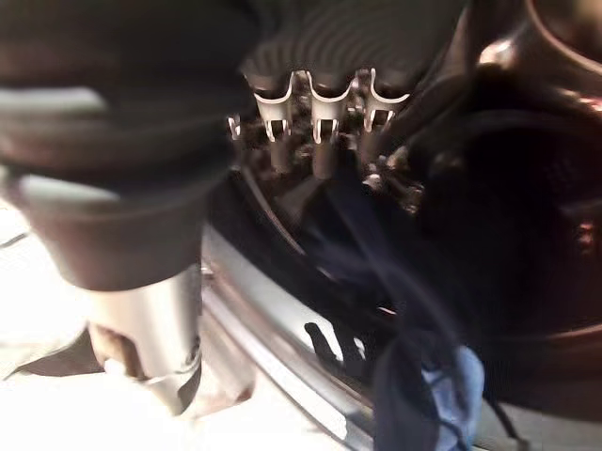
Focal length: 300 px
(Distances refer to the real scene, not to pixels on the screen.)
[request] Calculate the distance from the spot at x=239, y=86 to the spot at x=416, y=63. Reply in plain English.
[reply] It's about 6.3 cm.
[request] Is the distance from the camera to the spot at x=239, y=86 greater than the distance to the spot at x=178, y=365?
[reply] no
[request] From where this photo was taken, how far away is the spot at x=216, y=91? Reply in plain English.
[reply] The spot at x=216, y=91 sits about 6.4 cm away.
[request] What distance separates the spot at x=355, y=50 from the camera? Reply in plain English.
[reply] About 8.6 cm.
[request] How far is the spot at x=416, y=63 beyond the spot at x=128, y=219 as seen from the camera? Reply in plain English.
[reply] Depth difference is 2.4 cm.
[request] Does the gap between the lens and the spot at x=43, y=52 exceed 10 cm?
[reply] no
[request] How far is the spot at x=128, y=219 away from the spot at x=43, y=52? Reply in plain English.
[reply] Looks like 3.6 cm.
